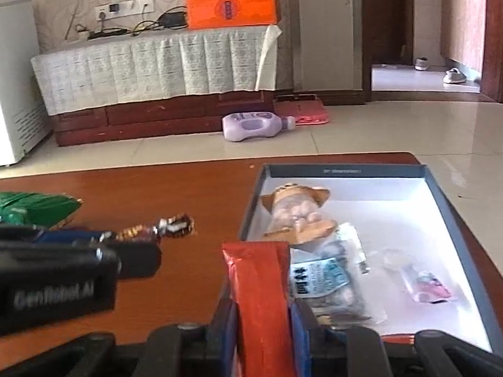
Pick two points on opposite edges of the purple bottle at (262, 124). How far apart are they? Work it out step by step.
Actual span: about 33.6 cm
Edges: (222, 129), (294, 121)
Span in the image = sqrt((294 - 222)^2 + (129 - 121)^2) = 72 px
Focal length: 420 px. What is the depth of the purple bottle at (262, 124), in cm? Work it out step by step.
Depth = focal length * actual span / span in the image = 420 * 33.6 / 72 = 196.0 cm
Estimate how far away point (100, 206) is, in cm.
46.4
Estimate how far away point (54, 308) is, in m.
0.114
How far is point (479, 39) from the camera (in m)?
2.675
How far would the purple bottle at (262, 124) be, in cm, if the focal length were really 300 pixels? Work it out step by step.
Depth = focal length * actual span / span in the image = 300 * 33.6 / 72 = 140.0 cm
